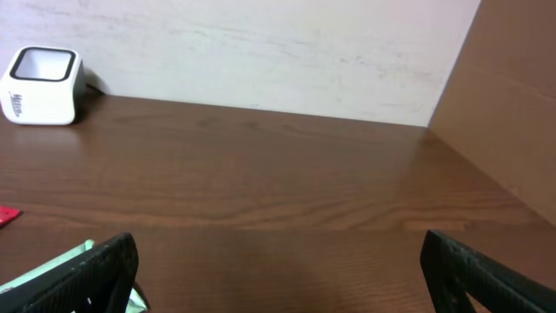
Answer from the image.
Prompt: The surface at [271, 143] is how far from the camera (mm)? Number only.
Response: 478

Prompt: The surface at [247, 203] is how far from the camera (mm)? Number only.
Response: 341

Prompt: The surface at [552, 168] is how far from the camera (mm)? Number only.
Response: 407

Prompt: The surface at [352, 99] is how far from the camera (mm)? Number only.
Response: 599

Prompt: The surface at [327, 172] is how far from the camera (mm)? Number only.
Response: 426

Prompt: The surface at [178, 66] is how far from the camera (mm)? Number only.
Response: 527

